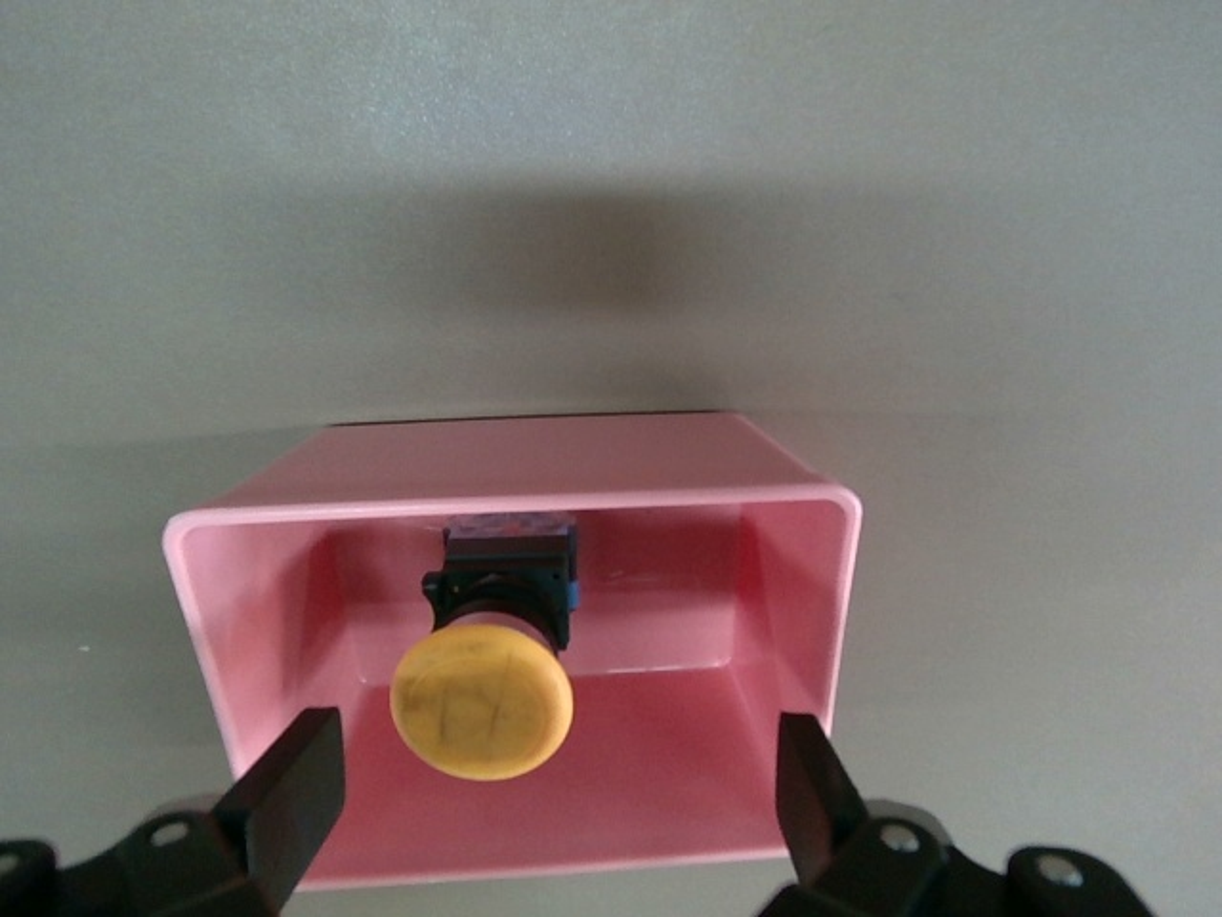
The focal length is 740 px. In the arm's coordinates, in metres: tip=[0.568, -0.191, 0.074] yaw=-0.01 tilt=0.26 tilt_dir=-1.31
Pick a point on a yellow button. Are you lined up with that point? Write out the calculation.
Yellow button: at (482, 696)
Where the gripper would land: (567, 730)
Error right in the image ≈ -0.017 m
Error up in the image ≈ 0.014 m
Image right, in the arm's axes = (cos(yaw), sin(yaw)) = (cos(-0.01), sin(-0.01)) = (1.000, -0.010)
Image up, in the arm's axes = (-sin(yaw), cos(yaw)) = (0.010, 1.000)
Move = error right × image right + error up × image up = -0.017 × (1.000, -0.010) + 0.014 × (0.010, 1.000) = (-0.017, 0.014) m
Goal = tip + move = (0.568, -0.191) + (-0.017, 0.014) = (0.551, -0.177) m
Distance to move = √((-0.017)² + 0.014²) = 0.022 m
Lined up (within 0.02 m)? 0.022 ≥ 0.02, so no
